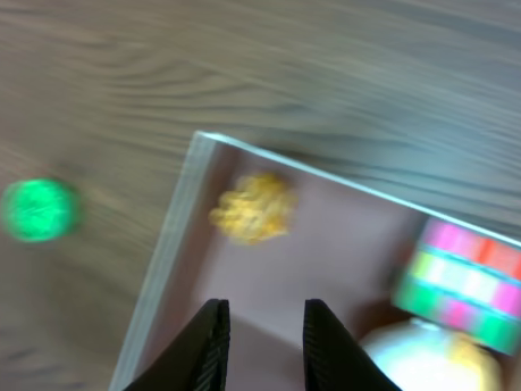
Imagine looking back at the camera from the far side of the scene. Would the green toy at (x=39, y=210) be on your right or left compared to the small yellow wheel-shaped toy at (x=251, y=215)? right
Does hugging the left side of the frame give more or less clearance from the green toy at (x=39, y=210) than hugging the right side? less
